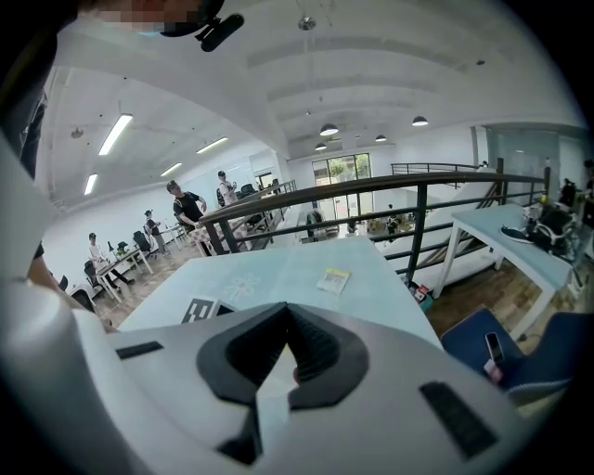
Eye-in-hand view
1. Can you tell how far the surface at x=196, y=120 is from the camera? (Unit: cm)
~259.1 cm
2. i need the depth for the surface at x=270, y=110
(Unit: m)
~3.103 m
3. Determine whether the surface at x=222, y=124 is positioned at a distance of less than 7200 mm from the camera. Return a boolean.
True
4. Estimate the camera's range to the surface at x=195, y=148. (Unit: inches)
~148.5 in
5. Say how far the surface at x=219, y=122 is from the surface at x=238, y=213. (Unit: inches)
~163.2 in
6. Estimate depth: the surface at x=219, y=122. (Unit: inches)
~121.1 in
